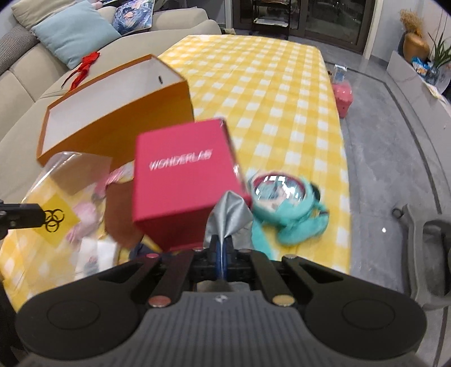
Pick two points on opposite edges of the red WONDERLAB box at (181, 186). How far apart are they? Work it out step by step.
Actual span ≈ 10.5 cm
Edges: (133, 198), (239, 174)
Span in pixels = sqrt((239 - 133)^2 + (198 - 174)^2) = 109 px
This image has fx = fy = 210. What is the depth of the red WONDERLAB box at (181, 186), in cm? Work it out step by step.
Depth = focal length * actual span / span in pixels = 210 * 10.5 / 109 = 20.2 cm
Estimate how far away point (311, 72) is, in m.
0.537
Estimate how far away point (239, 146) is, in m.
0.369
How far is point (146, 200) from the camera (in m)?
0.189
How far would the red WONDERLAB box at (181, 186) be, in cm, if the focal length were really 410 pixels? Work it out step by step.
Depth = focal length * actual span / span in pixels = 410 * 10.5 / 109 = 39.5 cm
